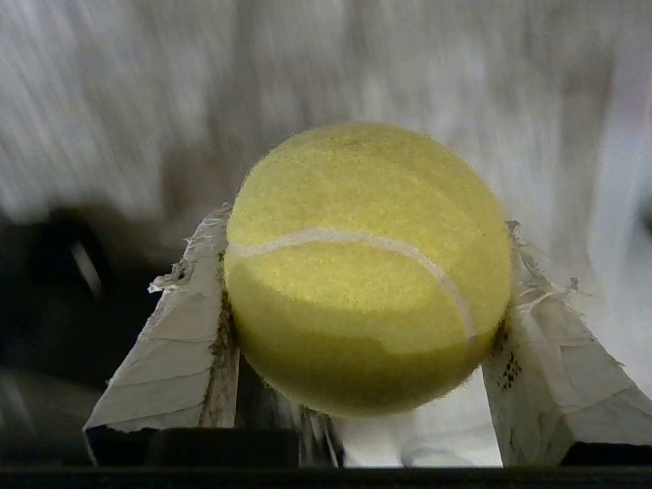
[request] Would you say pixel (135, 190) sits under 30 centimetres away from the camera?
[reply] No
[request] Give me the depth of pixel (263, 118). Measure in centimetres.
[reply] ~42.7 centimetres
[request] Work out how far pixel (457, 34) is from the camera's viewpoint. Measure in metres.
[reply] ~0.378 metres
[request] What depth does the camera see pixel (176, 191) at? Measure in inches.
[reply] ~18.9 inches
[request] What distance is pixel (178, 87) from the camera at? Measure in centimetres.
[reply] ~41.0 centimetres
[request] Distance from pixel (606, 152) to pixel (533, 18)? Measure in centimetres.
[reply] ~16.1 centimetres
